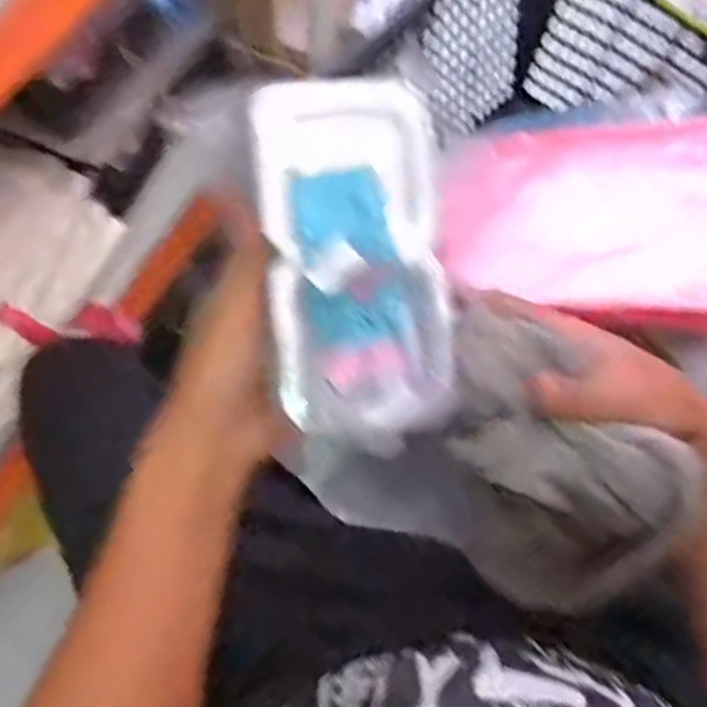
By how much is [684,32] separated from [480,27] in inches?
9.07

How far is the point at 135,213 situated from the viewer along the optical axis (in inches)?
28.25

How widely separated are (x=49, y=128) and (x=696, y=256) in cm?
60.6

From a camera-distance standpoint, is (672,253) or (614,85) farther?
(614,85)

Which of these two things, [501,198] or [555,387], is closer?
[555,387]

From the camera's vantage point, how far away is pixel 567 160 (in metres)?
0.771

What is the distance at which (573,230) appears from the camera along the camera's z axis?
0.775 m

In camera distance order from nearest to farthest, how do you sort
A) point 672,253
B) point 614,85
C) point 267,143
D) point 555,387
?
point 267,143
point 555,387
point 672,253
point 614,85

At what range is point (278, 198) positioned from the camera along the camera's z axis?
0.310m

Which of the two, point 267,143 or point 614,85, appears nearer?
point 267,143

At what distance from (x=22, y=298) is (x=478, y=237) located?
467 millimetres

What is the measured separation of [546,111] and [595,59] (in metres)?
0.118

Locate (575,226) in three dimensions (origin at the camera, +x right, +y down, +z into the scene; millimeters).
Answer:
(231, -133, 773)

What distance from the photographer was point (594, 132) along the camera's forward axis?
0.784 m

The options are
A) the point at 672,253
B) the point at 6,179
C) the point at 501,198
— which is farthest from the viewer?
the point at 501,198

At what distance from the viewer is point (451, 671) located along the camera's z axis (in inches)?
15.22

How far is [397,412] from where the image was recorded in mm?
321

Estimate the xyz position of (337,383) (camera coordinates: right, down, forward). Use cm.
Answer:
(-0.7, 1.1, 31.8)

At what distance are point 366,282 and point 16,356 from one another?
456 millimetres

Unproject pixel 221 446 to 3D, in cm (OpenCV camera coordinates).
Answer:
(-6.1, 4.1, 35.5)

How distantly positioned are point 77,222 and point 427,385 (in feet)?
1.579

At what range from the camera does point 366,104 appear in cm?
32.1

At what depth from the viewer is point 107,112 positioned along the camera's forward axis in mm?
689
